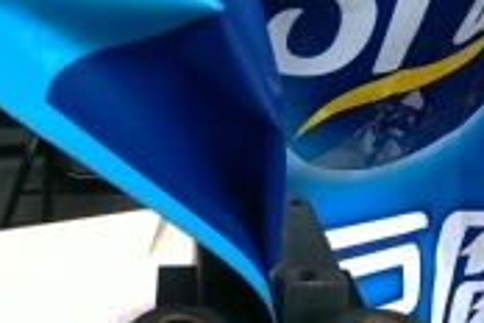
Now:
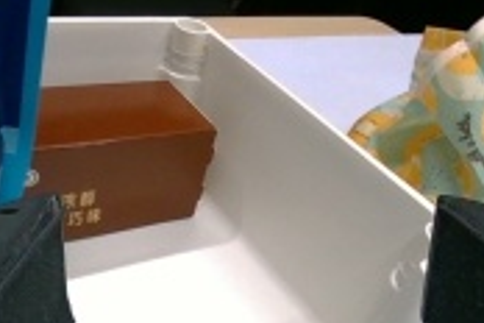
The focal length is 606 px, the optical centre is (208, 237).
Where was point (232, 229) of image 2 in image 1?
out of view
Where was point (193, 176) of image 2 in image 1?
out of view
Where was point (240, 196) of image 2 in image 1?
out of view
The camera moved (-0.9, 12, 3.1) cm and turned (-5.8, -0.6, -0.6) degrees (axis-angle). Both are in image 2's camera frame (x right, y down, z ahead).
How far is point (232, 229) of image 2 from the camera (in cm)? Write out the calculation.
Match in image 1: out of view, so can't triangulate
Depth: about 31.1 cm
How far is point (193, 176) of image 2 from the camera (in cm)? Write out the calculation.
Match in image 1: out of view, so can't triangulate
Depth: about 29.4 cm
